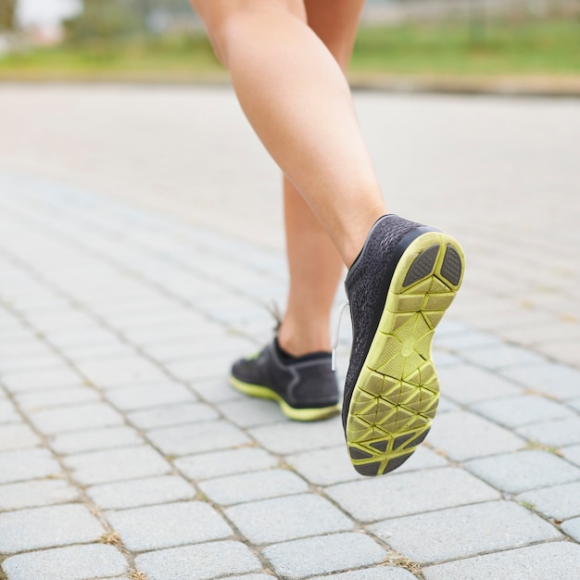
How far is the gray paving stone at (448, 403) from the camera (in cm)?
254.9
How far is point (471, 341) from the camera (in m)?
3.141
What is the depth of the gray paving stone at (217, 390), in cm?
272.9
